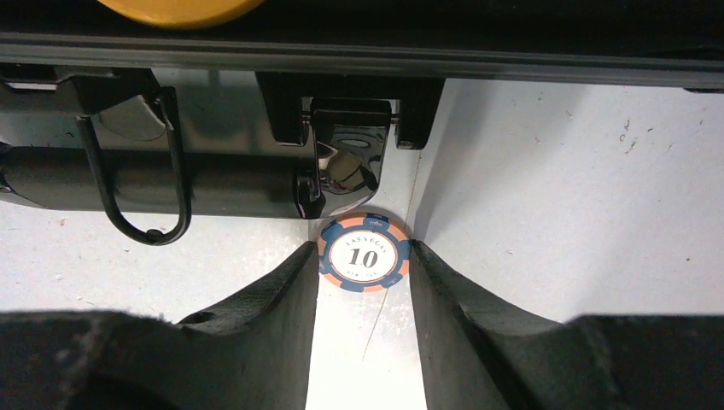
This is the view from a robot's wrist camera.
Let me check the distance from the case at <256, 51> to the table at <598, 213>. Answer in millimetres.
Roughly 136mm
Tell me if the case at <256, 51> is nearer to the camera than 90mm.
Yes
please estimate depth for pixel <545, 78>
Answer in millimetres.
Roughly 66mm
